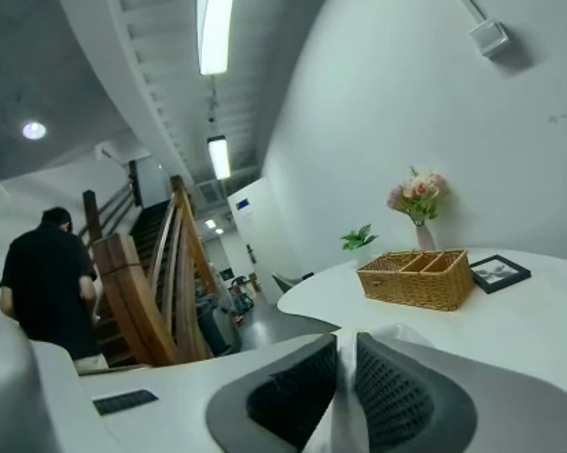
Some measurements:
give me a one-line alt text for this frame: Wrist-camera view of a white table with a wicker basket, flowers and a framed picture, with a person in black near a wooden staircase.
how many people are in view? There is one person in view.
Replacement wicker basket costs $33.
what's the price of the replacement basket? $33
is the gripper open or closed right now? It looks closed or nearly closed, with the two dark fingers close together around something whitish.
Which one's further back, the point at (365, 345) or the point at (218, 146)? Tell me briefly. The point at (218, 146), I'd say.
What's the z-distance of the spot near (345, 422) from the camera? Tell me briefly. That's 84 mm.
